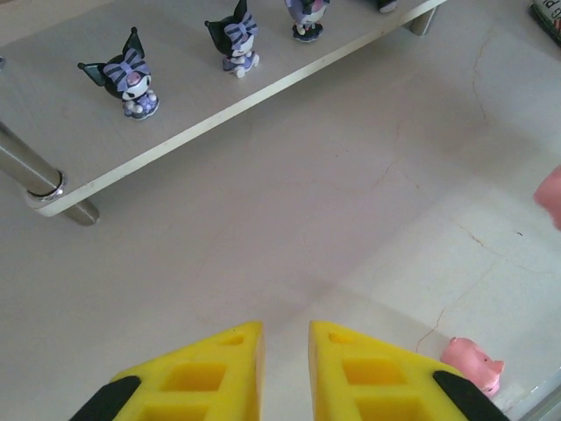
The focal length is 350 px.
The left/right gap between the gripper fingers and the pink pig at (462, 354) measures 14.0 cm to the right.
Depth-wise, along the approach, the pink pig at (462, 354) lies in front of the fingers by 12.5 cm.
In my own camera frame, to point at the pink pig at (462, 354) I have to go down.
